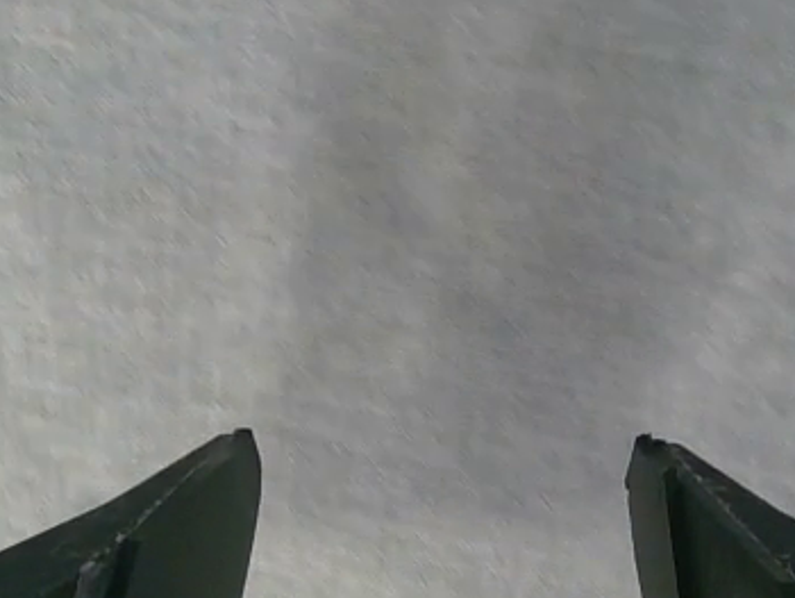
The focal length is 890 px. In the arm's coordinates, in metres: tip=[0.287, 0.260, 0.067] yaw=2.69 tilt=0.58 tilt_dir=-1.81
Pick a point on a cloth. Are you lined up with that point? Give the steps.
Cloth: pixel (462, 153)
Going straight down, the gripper lands at: (482, 370)
Gap right in the image ≈ -0.004 m
Gap up in the image ≈ 0.048 m
Image right, in the arm's axes = (cos(yaw), sin(yaw)) = (cos(2.69), sin(2.69)) = (-0.900, 0.436)
Image up, in the arm's axes = (-sin(yaw), cos(yaw)) = (-0.436, -0.900)
Move = gap right · image right + gap up · image up = -0.004 · (-0.900, 0.436) + 0.048 · (-0.436, -0.900) = (-0.017, -0.045) m
New position = tip + move = (0.287, 0.260) + (-0.017, -0.045) = (0.270, 0.215) m
Distance to move = √((-0.017)² + (-0.045)²) = 0.048 m
Lined up (within 0.02 m)? 0.048 ≥ 0.02, so no
